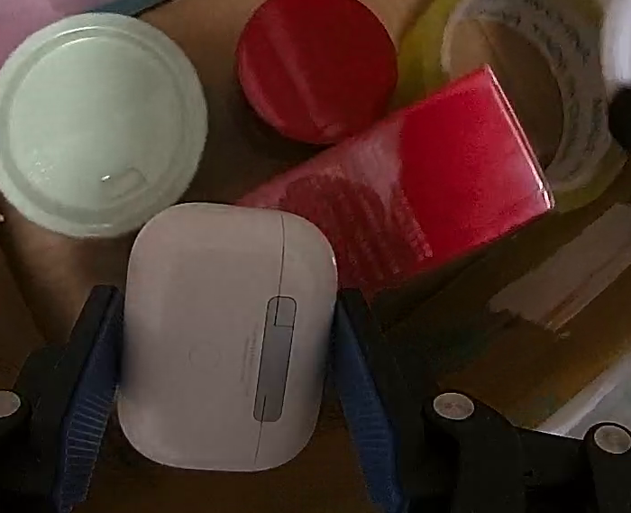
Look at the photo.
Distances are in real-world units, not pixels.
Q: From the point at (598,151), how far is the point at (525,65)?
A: around 2.0 inches
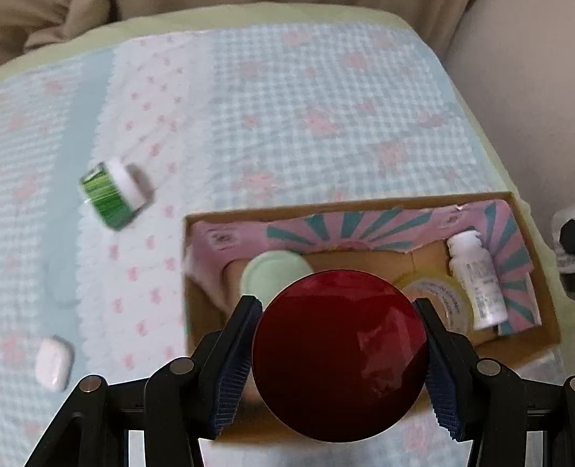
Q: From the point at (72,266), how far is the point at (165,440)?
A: around 13.4 inches
